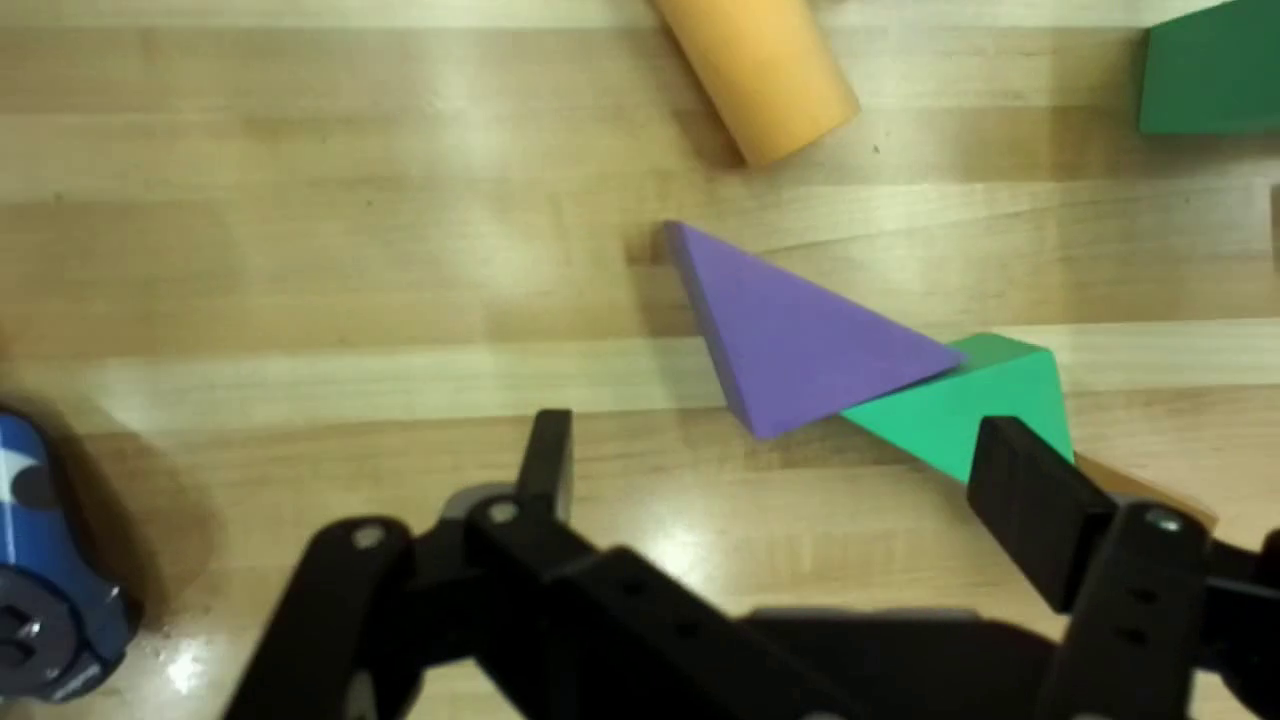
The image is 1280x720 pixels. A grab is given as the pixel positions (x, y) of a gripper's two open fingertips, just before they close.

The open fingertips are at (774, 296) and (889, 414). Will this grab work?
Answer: No

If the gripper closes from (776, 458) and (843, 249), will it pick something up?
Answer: Yes

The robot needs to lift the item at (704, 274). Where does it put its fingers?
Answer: [[801, 437], [865, 274]]

